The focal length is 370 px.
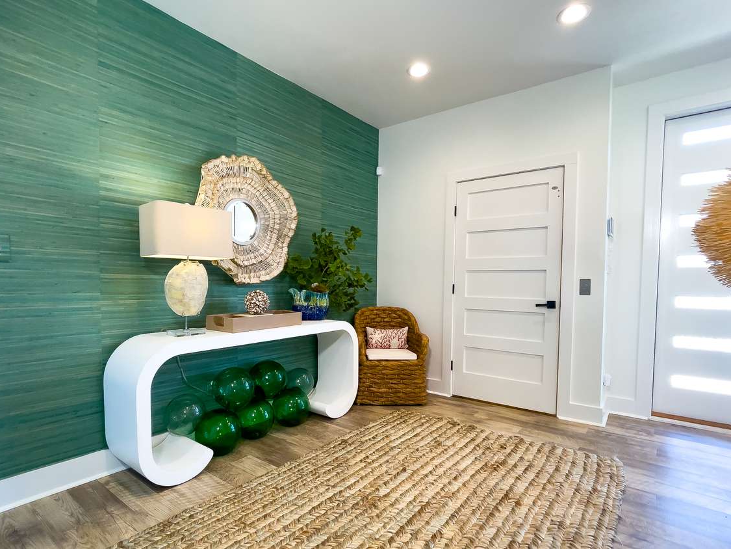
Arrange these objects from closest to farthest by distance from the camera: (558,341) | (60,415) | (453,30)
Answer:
(60,415), (453,30), (558,341)

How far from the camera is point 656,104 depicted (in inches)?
121

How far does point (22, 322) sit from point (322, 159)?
7.98 ft

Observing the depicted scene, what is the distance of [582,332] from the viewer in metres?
2.97

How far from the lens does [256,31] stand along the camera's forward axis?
239 cm

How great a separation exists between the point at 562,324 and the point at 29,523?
342 centimetres

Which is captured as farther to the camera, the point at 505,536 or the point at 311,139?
the point at 311,139

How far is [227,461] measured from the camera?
6.98 ft

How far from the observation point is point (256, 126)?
2.75 metres

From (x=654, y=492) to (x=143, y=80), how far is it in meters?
3.55

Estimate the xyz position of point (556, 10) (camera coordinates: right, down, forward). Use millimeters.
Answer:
(1112, -1548, 2247)

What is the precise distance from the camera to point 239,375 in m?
2.33

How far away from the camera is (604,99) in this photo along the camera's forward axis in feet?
9.47

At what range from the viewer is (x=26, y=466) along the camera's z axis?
1701 millimetres

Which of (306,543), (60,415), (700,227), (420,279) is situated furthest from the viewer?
(420,279)

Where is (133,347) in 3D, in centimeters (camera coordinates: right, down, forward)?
(-121, 38, 188)

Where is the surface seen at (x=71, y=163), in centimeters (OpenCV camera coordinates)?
(-152, -57, 184)

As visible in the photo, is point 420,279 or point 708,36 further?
point 420,279

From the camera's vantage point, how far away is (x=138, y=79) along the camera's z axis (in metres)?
2.09

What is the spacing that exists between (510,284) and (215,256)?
242 centimetres

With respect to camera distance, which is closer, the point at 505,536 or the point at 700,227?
the point at 700,227

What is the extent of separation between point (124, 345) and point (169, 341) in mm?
299

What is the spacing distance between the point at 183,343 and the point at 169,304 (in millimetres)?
287
